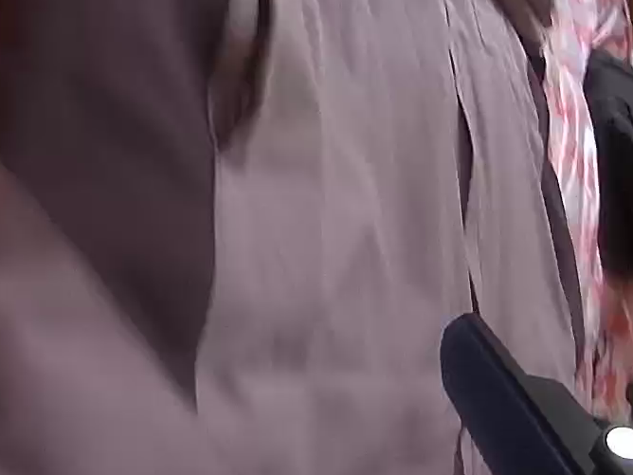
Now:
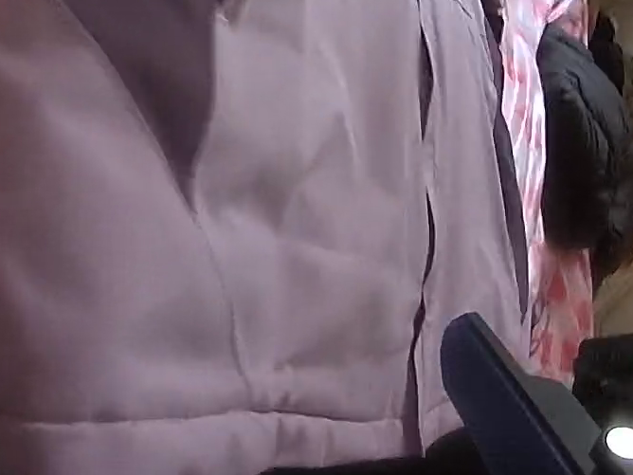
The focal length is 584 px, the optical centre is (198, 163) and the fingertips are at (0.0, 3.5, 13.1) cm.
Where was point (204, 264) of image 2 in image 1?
[207, 452]
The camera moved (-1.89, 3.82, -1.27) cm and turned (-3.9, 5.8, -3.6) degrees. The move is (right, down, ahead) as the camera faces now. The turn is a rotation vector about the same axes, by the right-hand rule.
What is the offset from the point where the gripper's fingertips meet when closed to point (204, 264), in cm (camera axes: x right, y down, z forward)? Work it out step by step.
Match in image 1: (207, 452)
Lens distortion: too large to triangulate
Estimated depth: about 14.7 cm
Right of the camera = (x - centre x) * depth / focal length = (204 - 198) * 14.7 / 584 = 0.2 cm
Down from the camera = (y - centre y) * depth / focal length = (264 - 163) * 14.7 / 584 = 2.5 cm
Offset = (right, down, depth) - fingertips = (0.2, 2.5, 14.7) - (0.0, 3.5, 13.1) = (0.2, -1.0, 1.6) cm
Between the fingers? no
